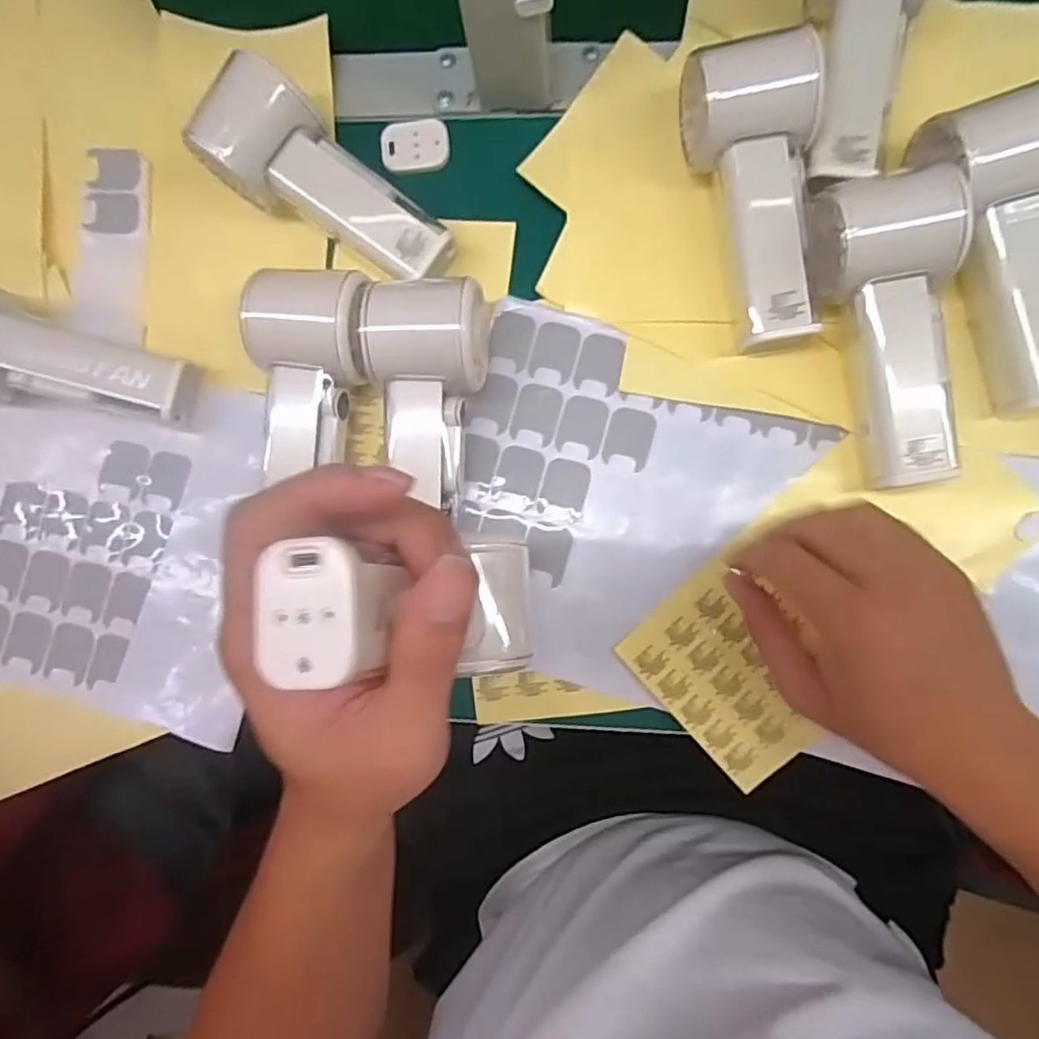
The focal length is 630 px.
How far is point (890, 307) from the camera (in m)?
0.285
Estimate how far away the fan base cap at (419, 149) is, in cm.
37.5
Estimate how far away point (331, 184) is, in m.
0.325
